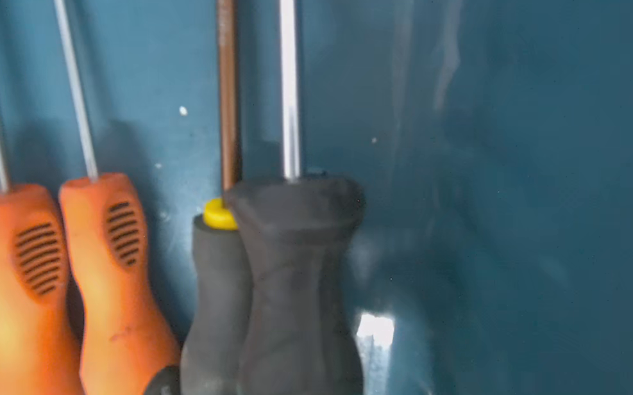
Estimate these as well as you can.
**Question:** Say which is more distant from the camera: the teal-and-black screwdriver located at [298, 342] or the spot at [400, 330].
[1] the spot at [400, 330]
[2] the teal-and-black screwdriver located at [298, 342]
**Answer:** 1

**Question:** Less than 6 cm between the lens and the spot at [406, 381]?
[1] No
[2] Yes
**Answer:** 1

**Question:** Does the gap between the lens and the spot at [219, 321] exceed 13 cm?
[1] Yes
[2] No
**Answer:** 2

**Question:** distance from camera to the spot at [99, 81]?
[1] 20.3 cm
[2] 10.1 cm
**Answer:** 2

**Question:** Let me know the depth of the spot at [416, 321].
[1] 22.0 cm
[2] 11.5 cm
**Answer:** 2

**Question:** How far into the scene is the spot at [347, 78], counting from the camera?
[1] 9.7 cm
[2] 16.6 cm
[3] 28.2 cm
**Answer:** 1

